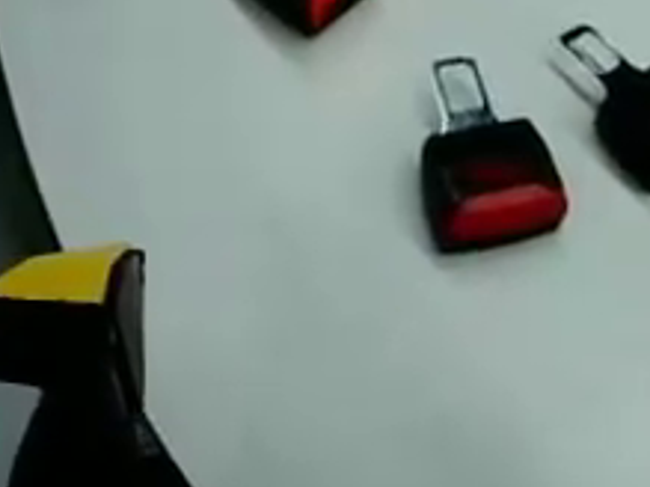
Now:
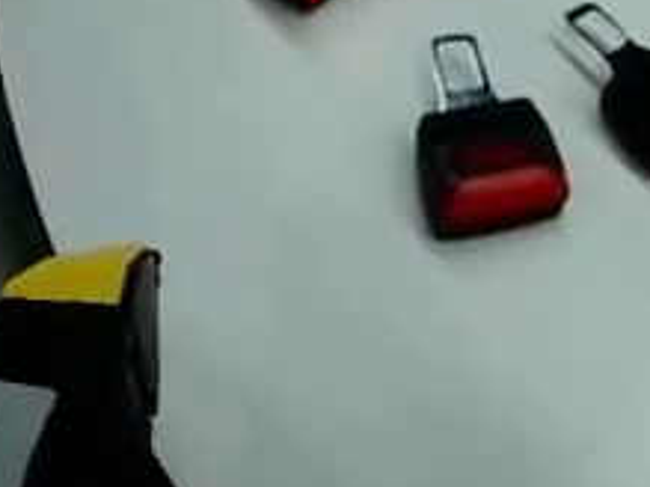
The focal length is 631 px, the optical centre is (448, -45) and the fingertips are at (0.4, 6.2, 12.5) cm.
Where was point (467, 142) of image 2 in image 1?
[470, 161]
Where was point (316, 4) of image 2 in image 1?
[319, 29]
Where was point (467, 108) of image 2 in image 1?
[469, 129]
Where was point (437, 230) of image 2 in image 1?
[442, 245]
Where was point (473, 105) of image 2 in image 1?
[474, 126]
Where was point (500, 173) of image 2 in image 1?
[501, 191]
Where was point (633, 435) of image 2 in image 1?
[629, 436]
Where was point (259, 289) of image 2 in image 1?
[269, 304]
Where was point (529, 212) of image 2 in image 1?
[529, 227]
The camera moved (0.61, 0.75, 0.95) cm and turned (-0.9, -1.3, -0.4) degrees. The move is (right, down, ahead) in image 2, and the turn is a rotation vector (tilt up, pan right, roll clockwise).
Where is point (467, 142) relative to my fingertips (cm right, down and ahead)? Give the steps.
Same point in image 1: (470, 161)
Lens distortion: small
With the camera's turn undone = (470, 161) rotated by (0.9, 1.3, 0.4) degrees = (483, 150)
Shift in x = 483 - 467 = 16 px
Pixels from centre = 483 - 448 = 35 px
Depth = (focal length * move right - pixels from centre * move ahead) / shift = (631 * 0.61 - 35 * 0.95) / 16 = (384.91 - 33.25) / 16 = 351.66 / 16 = 22.0 cm
Right of the camera ≈ 0.7 cm
Down from the camera ≈ 6.7 cm
From the fingertips = (right, down, depth) - fingertips = (0.7, 6.7, 22.0) - (0.4, 6.2, 12.5) = (0.3, 0.5, 9.5) cm
Between the fingers? no
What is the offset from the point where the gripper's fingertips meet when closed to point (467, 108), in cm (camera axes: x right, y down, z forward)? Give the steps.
Same point in image 1: (469, 129)
Lens distortion: small
With the camera's turn undone = (469, 129) rotated by (0.9, 1.3, 0.4) degrees = (482, 119)
Shift in x = 482 - 467 = 15 px
Pixels from centre = 482 - 448 = 34 px
Depth = (focal length * move right - pixels from centre * move ahead) / shift = (631 * 0.61 - 34 * 0.95) / 15 = (384.91 - 32.3) / 15 = 352.61 / 15 = 23.5 cm
Right of the camera = (x - centre x) * depth / focal length = (467 - 448) * 23.5 / 631 = 0.7 cm
Down from the camera = (y - centre y) * depth / focal length = (108 - (-45)) * 23.5 / 631 = 5.7 cm
From the fingertips = (right, down, depth) - fingertips = (0.7, 5.7, 23.5) - (0.4, 6.2, 12.5) = (0.3, -0.5, 11.0) cm
Between the fingers? no
